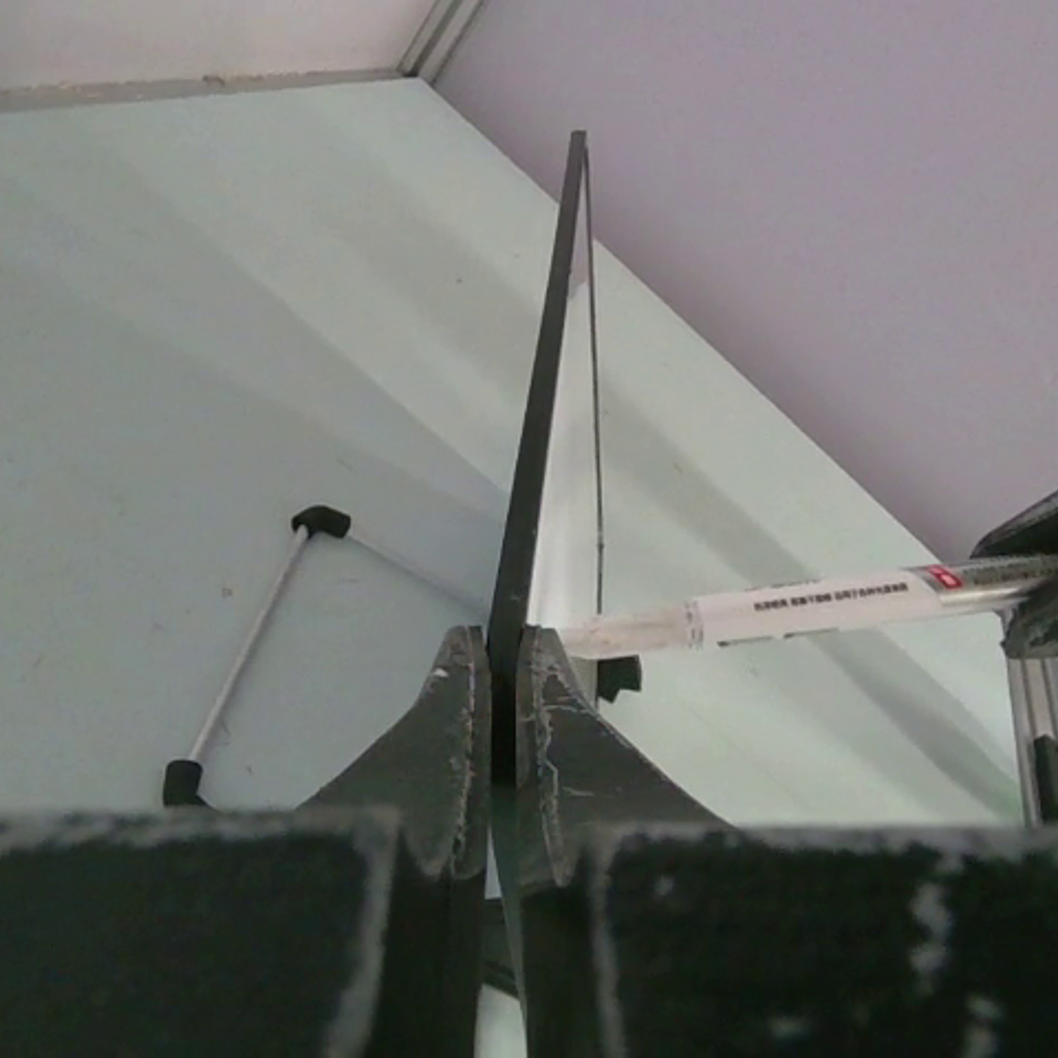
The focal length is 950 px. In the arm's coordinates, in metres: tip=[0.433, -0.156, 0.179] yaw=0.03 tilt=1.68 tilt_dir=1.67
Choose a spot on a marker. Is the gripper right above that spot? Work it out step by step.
Marker: pixel (915, 594)
Where the gripper would land: (142, 1019)
Gap right in the image ≈ 0.073 m
Gap up in the image ≈ 0.028 m
Image right, in the arm's axes = (cos(yaw), sin(yaw)) = (cos(0.03), sin(0.03)) = (1.000, 0.030)
Image up, in the arm's axes = (-sin(yaw), cos(yaw)) = (-0.030, 1.000)
Move = gap right × image right + gap up × image up = 0.073 × (1.000, 0.030) + 0.028 × (-0.030, 1.000) = (0.072, 0.030) m
Goal = tip + move = (0.433, -0.156) + (0.072, 0.030) = (0.505, -0.126) m
Length of the move = √(0.072² + 0.030²) = 0.078 m
Lined up (within 0.02 m)? 0.078 ≥ 0.02, so no
